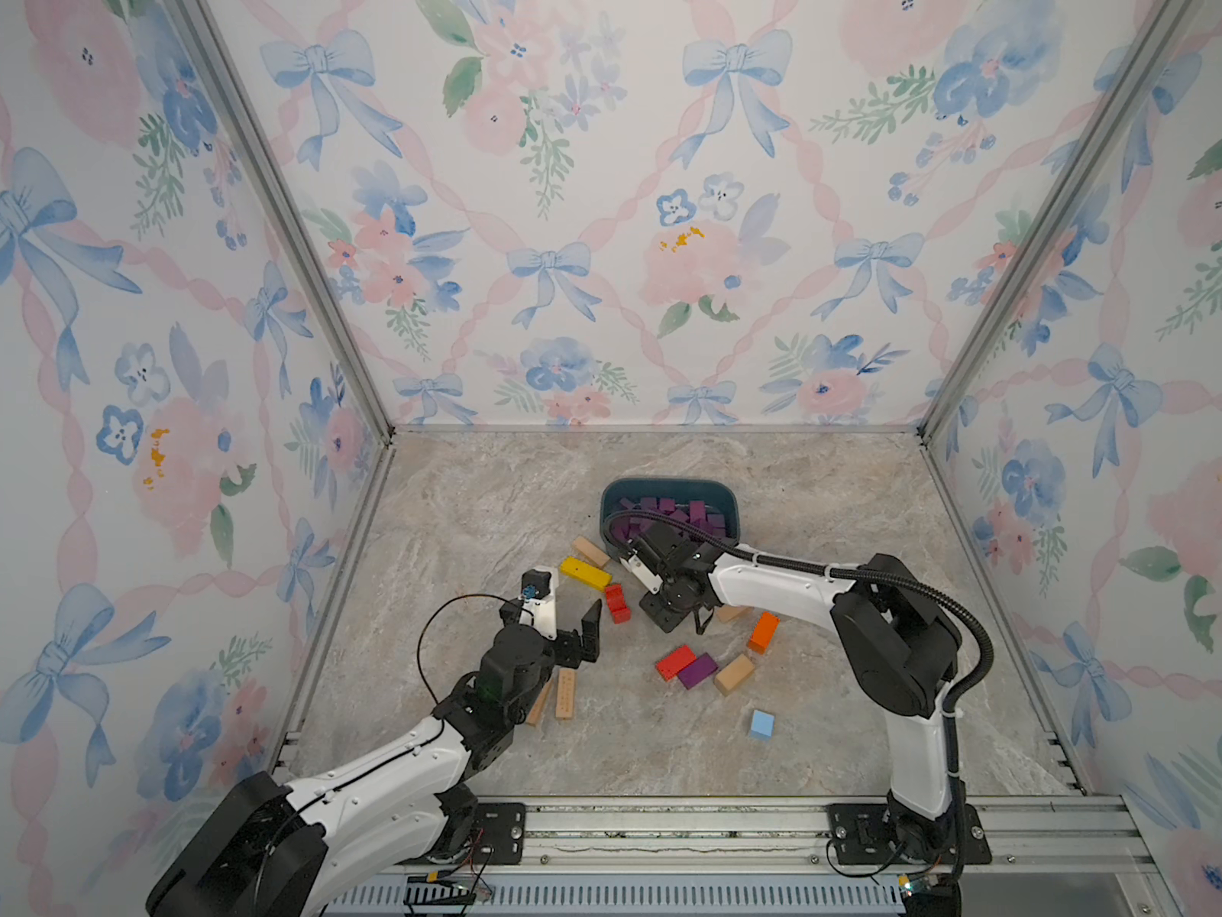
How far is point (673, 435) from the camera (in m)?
1.223
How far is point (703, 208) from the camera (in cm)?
91.3
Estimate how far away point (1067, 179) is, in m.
0.845
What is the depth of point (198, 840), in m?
0.437
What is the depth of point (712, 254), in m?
0.966
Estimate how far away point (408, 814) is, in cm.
60.7
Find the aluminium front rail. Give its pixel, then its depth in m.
(561, 832), 0.773 m
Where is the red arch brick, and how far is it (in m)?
(621, 612), 0.949 m
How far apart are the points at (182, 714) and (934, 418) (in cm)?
138.4
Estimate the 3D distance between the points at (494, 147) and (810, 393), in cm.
75.4
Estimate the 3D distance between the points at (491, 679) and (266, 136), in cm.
82.9
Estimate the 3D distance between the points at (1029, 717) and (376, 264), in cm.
127.2
